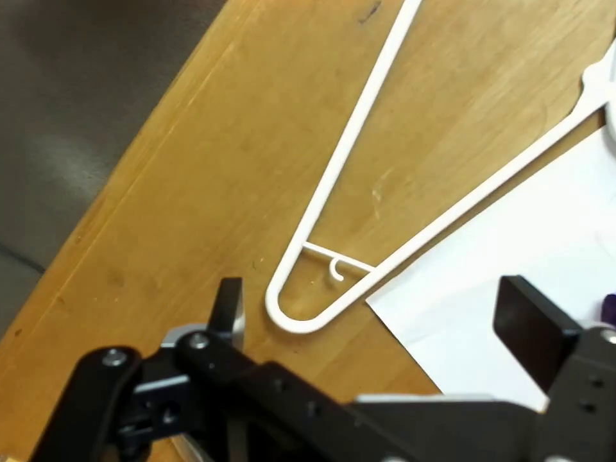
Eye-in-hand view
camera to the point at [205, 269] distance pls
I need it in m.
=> The z-distance from the camera to the point at [205, 269] is 0.293 m.
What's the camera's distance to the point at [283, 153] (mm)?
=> From the viewpoint of this photo, the point at [283, 153] is 274 mm away.
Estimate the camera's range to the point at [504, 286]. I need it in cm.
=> From the viewpoint of this photo, the point at [504, 286] is 15.6 cm away.
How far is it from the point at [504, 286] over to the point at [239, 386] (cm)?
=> The direct distance between the point at [504, 286] and the point at [239, 386] works out to 10.2 cm.
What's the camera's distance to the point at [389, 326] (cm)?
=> The point at [389, 326] is at a depth of 31.9 cm.
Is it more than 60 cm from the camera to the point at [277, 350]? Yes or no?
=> No.
